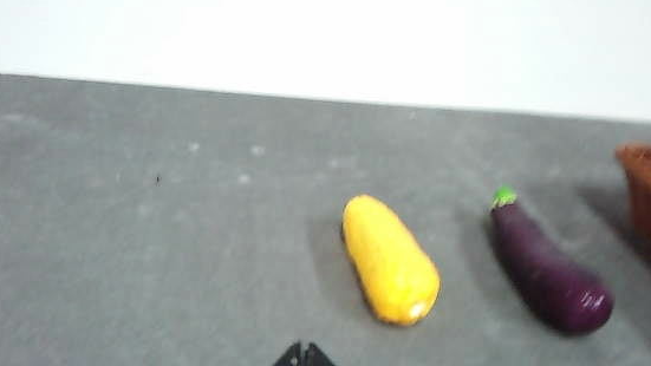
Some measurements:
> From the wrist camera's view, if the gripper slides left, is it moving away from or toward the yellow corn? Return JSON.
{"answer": "away from"}
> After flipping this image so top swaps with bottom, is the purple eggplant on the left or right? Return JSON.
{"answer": "right"}
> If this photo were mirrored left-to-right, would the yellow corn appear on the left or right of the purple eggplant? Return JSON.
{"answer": "right"}
